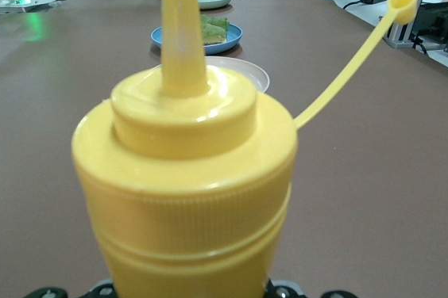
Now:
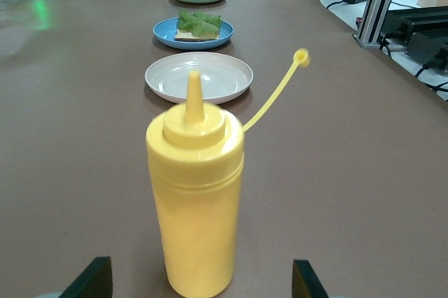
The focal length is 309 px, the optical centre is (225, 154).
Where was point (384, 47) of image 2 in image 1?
[418, 46]
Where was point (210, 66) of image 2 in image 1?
hidden
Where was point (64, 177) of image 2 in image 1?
[22, 220]
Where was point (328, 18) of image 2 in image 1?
[346, 18]
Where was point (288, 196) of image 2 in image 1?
[332, 241]
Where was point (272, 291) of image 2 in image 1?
out of view
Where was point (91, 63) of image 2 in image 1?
[79, 74]
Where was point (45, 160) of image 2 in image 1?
[2, 195]
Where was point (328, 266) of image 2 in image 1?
out of view
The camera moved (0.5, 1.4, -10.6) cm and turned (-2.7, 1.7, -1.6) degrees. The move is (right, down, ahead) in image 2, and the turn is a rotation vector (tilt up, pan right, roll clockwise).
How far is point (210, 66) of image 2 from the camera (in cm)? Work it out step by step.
Match in image 1: hidden, so can't triangulate
Estimated depth ~ 63.4 cm
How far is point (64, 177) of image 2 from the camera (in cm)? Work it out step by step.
Match in image 1: (22, 220)
Lens distortion: small
With the camera's turn undone = (22, 220) rotated by (2.7, -1.7, 1.6) degrees = (9, 200)
Disparity in x = 9 - 64 = -55 px
Pixels from centre = 9 - 225 = -216 px
Depth = (focal length * move right - pixels from centre * move ahead) / disparity = (309 * 0.5 - (-216) * (-10.6)) / (-55) = (154.5 - 2289.6) / (-55) = -2135.1 / (-55) = 38.8 cm
